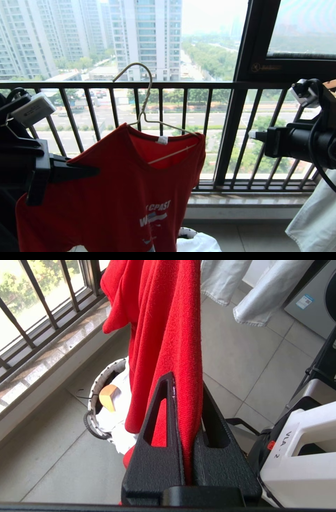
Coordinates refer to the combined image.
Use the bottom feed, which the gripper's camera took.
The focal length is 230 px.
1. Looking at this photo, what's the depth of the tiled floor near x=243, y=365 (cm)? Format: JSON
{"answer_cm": 156.1}
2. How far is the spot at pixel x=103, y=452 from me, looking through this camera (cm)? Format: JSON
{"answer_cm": 120.0}
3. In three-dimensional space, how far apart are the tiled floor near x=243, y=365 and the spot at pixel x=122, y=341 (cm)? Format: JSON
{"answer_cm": 82.2}
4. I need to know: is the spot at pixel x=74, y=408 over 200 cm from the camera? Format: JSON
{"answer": false}
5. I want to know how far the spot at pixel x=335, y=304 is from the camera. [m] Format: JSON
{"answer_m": 1.381}
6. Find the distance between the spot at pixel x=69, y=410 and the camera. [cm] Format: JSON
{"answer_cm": 124.5}
